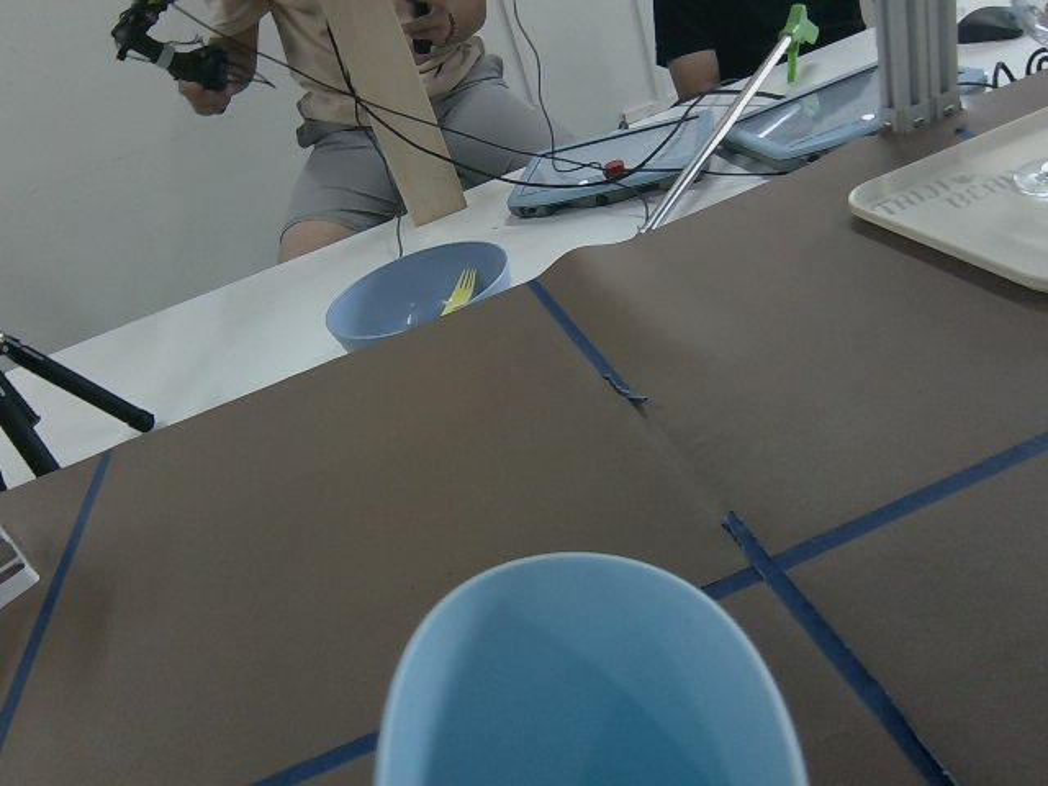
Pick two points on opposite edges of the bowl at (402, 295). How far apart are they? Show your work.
Real size ≈ 19.5 cm
Edges: (326, 324), (504, 254)
Size in pixels = √((504 − 326)² + (324 − 254)²) = 191 px
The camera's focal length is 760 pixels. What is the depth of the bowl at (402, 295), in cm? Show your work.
Distance = focal length × real size / size in pixels = 760 × 19.5 / 191 = 77.6 cm
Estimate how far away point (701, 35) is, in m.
1.52
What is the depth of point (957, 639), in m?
0.30
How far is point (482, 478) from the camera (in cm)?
47.0
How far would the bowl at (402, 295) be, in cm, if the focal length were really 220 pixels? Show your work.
Distance = focal length × real size / size in pixels = 220 × 19.5 / 191 = 22.5 cm
